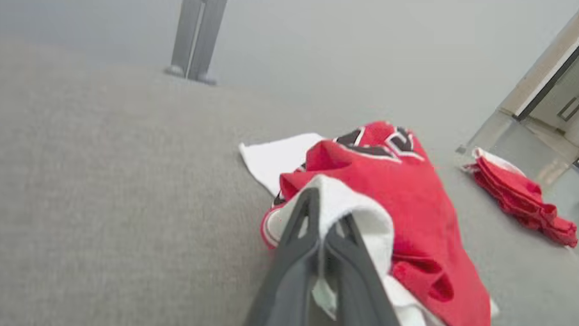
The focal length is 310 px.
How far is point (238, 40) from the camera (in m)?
0.666
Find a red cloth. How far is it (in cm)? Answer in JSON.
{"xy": [514, 190], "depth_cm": 45.8}
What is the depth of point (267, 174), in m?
0.278
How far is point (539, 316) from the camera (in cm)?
31.0
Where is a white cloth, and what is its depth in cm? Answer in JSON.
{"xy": [275, 158], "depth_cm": 30.0}
